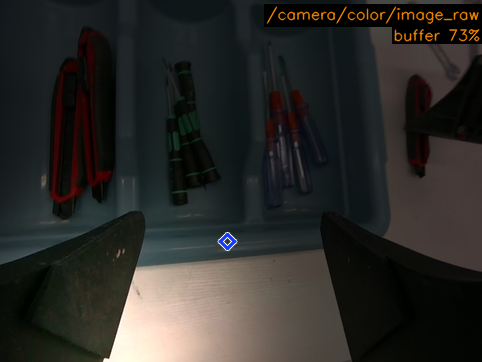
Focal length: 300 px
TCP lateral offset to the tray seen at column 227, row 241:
left by 0.7 cm
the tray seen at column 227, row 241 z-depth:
24.6 cm
